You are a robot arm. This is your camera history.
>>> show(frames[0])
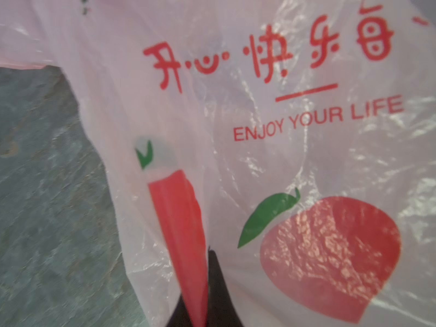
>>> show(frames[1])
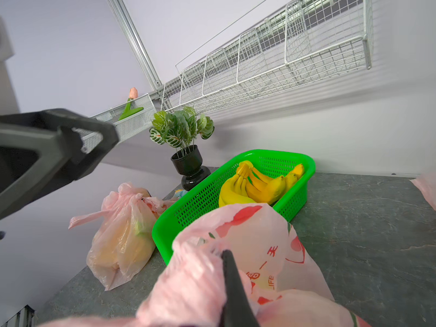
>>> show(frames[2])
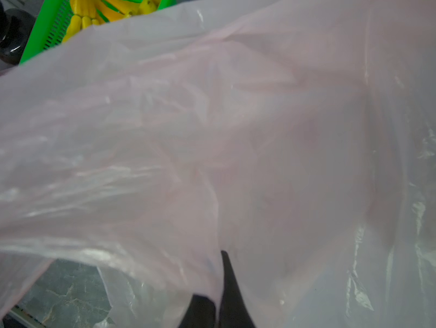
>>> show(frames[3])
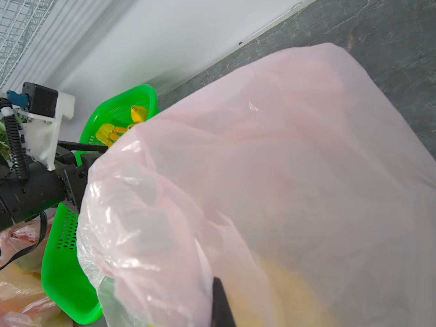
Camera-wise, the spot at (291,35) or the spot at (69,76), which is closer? The spot at (291,35).
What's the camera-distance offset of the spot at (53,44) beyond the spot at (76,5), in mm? 61 mm.
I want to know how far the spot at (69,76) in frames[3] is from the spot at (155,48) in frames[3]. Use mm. 234 mm.
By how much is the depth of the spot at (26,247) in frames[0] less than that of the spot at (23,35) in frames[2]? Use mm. 136 mm.
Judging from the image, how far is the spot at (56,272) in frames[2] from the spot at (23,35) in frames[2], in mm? 427 mm.
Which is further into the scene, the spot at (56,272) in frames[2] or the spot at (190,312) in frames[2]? The spot at (56,272) in frames[2].
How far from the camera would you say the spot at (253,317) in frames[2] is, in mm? 206 mm.
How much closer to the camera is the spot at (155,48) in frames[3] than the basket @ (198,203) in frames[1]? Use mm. 72 mm.
